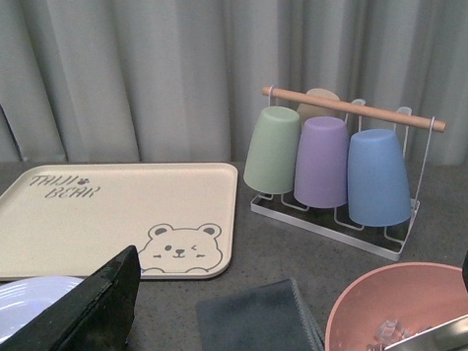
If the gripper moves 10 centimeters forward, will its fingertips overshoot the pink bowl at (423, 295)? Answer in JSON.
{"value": false}
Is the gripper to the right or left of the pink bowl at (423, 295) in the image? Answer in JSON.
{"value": "left"}
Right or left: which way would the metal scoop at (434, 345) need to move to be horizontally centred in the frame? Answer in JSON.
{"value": "left"}
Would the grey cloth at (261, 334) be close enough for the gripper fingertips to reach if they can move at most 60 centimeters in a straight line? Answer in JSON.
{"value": true}
